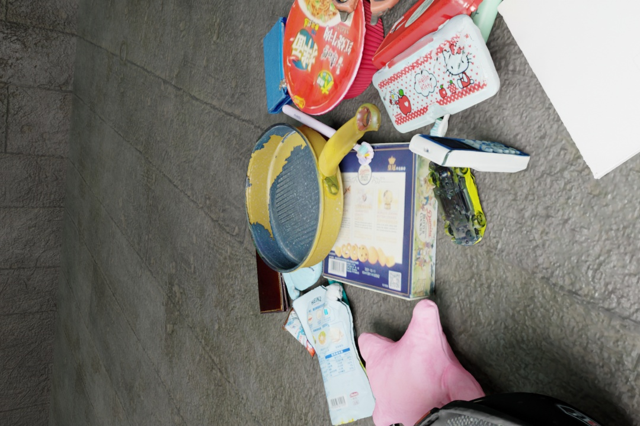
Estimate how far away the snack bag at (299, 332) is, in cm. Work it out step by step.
Opposite edges: (290, 310), (313, 356)
True size ~ 8.0 cm
Size in pixels = sqrt((313 - 290)**2 + (356 - 310)**2) = 51 px
Focal length ~ 540 px
Depth = focal length * true size / size in pixels = 540 * 8.0 / 51 = 84.7 cm
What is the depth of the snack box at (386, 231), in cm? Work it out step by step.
Opposite edges: (393, 142), (394, 296)
True size ~ 19.6 cm
Size in pixels = sqrt((394 - 393)**2 + (296 - 142)**2) = 154 px
Depth = focal length * true size / size in pixels = 540 * 19.6 / 154 = 68.7 cm
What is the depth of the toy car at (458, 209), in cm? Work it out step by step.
Opposite edges: (448, 167), (471, 245)
True size ~ 8.9 cm
Size in pixels = sqrt((471 - 448)**2 + (245 - 167)**2) = 81 px
Depth = focal length * true size / size in pixels = 540 * 8.9 / 81 = 59.3 cm
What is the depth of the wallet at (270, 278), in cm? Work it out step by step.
Opposite edges: (256, 251), (260, 313)
True size ~ 10.5 cm
Size in pixels = sqrt((260 - 256)**2 + (313 - 251)**2) = 62 px
Depth = focal length * true size / size in pixels = 540 * 10.5 / 62 = 91.5 cm
